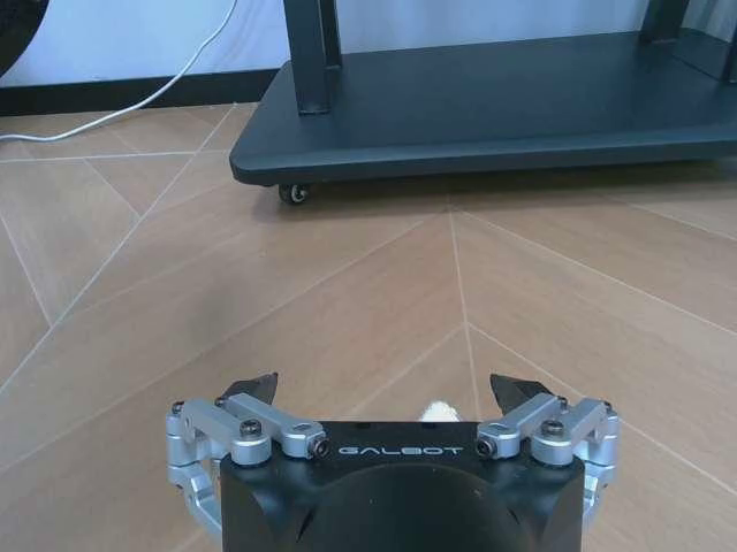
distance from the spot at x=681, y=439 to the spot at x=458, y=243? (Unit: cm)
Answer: About 26.5 cm, straight-line.
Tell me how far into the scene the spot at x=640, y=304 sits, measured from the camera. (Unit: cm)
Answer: 40.2 cm, roughly.
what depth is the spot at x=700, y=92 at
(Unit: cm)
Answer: 53.5 cm or so.
